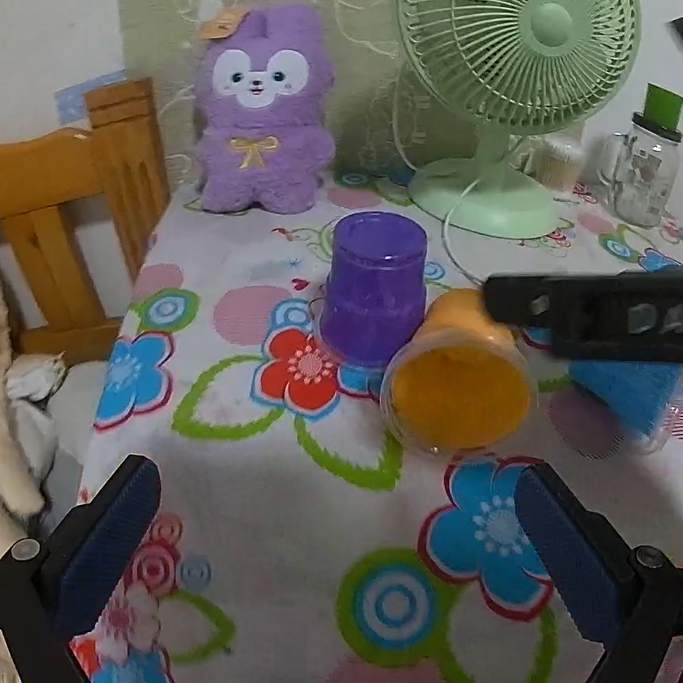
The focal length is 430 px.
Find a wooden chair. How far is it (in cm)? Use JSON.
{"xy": [52, 213], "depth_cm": 42.7}
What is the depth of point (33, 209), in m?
0.412
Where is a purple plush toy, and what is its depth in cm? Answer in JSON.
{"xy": [264, 113], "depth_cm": 35.2}
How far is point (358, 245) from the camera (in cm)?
22.3
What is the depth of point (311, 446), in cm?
22.4
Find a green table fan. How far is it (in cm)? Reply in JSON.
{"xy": [515, 60], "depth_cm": 24.6}
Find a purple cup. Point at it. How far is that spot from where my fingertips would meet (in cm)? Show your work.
Where the fingertips would meet: at (333, 448), depth ≈ 13.1 cm
Purple cup: at (375, 286), depth ≈ 22.3 cm
Forward = object depth − fingertip depth = 22.3 − 13.1 = 9.2 cm
Right of the fingertips ≈ 2.2 cm
Down from the fingertips ≈ -6.1 cm
Straight-line distance = √(forward² + right² + down²) = √(9.2² + 2.2² + (-6.1)²) = 11.3 cm
